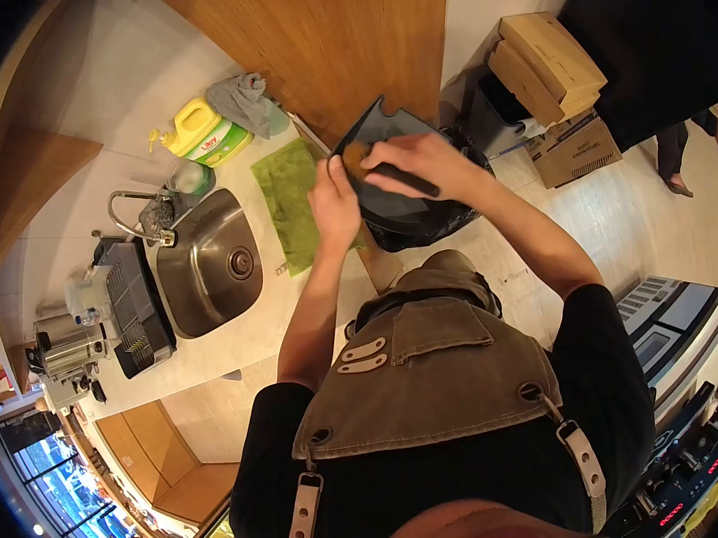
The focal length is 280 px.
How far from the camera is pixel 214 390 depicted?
1.76 metres

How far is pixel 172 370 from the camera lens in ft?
2.47

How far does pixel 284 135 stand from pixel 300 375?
53.8 cm

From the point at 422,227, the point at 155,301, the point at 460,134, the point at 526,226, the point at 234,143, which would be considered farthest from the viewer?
the point at 460,134

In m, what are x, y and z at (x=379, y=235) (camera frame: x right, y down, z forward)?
(0.069, -0.114, 0.947)

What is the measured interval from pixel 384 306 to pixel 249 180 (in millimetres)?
467

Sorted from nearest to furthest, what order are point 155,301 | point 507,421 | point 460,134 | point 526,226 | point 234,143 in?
point 507,421 → point 526,226 → point 234,143 → point 155,301 → point 460,134

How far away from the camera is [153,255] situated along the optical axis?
76.7 cm

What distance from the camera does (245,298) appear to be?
0.93m

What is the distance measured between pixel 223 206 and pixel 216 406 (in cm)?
180.5

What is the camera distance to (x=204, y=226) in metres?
0.86

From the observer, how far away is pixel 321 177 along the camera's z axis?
14.51 inches

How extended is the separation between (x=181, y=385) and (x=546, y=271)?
41.54 inches

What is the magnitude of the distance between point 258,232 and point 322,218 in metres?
0.32

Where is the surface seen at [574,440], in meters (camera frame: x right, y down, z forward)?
(0.162, 0.131, 0.130)

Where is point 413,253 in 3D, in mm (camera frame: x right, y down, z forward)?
(294, -82, 1469)

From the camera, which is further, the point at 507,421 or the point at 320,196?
the point at 320,196

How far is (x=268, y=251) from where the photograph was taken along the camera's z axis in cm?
63.5

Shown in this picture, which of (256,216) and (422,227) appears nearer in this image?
(422,227)

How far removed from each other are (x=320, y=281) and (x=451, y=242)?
1184mm

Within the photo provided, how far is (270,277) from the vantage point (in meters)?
0.64

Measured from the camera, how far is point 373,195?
422 millimetres

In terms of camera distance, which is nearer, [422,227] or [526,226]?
[526,226]
